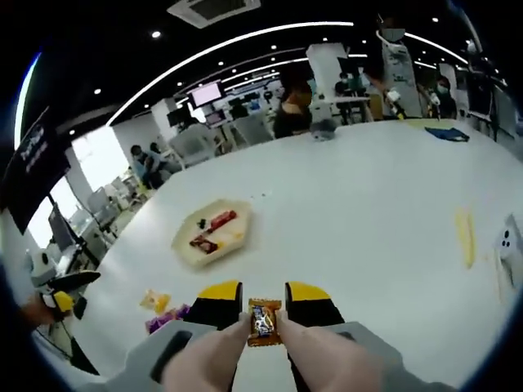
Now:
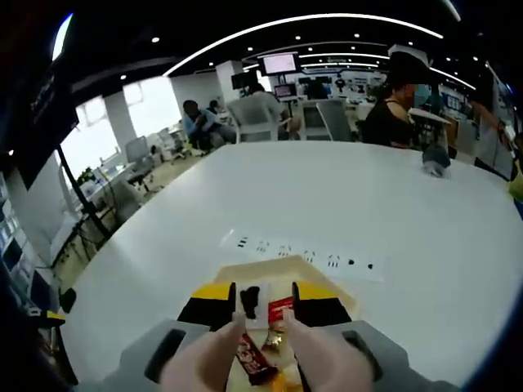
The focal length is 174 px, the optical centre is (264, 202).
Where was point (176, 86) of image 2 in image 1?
[118, 134]
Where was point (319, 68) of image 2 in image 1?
[247, 85]
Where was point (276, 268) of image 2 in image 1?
[212, 208]
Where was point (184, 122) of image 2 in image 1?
[134, 167]
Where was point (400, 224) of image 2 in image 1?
[285, 173]
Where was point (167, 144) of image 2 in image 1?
[121, 192]
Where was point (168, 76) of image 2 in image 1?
[111, 125]
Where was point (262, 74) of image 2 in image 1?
[193, 107]
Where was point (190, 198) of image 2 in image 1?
[160, 207]
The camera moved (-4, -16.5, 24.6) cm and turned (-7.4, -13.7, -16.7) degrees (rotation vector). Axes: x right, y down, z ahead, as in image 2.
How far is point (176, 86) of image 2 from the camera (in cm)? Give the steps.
Same point in image 1: (118, 134)
Lens distortion: too large to triangulate
Depth by eye ≈ 399.3 cm
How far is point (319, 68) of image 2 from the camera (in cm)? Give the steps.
Same point in image 1: (247, 85)
Lens distortion: too large to triangulate
Depth by eye ≈ 438.7 cm
